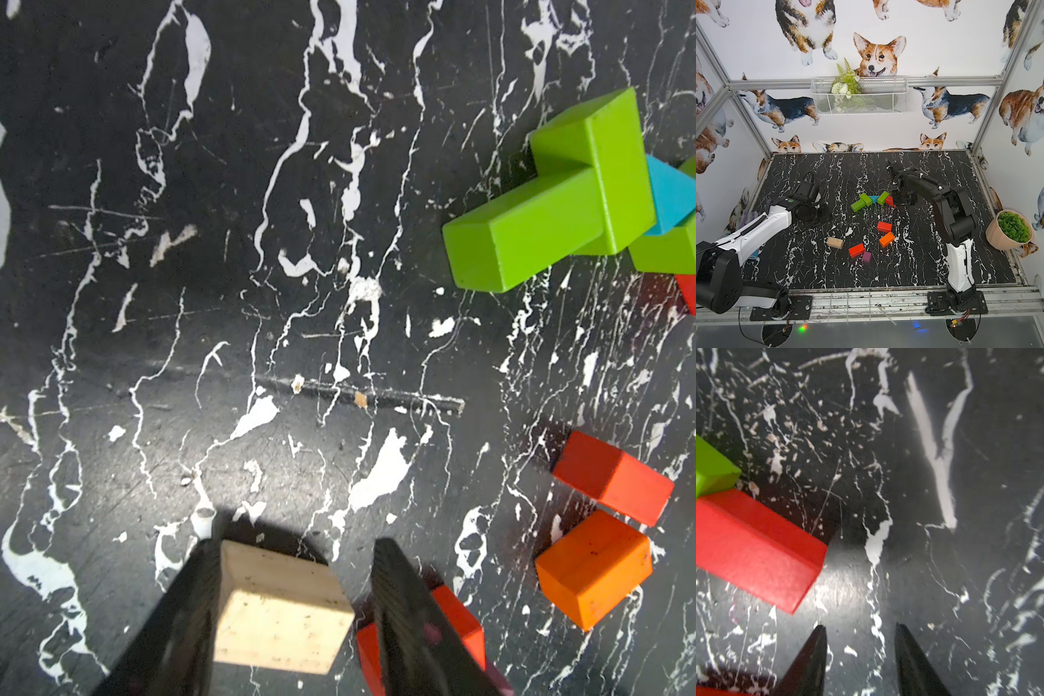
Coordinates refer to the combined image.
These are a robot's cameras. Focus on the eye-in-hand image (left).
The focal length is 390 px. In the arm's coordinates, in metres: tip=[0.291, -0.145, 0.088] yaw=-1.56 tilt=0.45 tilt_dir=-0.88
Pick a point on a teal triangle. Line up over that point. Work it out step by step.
Teal triangle: pixel (675, 195)
Going straight down, the gripper lands at: (237, 435)
Error right in the picture ≈ 0.205 m
Error up in the picture ≈ 0.095 m
Picture right, in the arm's axes = (cos(yaw), sin(yaw)) = (cos(-1.56), sin(-1.56)) = (0.011, -1.000)
Picture up, in the arm's axes = (-sin(yaw), cos(yaw)) = (1.000, 0.011)
Move = error right × picture right + error up × picture up = 0.205 × (0.011, -1.000) + 0.095 × (1.000, 0.011) = (0.097, -0.204) m
New position = tip + move = (0.291, -0.145) + (0.097, -0.204) = (0.388, -0.349) m
Length of the move = √(0.097² + (-0.204)²) = 0.226 m
Lined up before the move (within 0.02 m)? 0.226 ≥ 0.02, so no
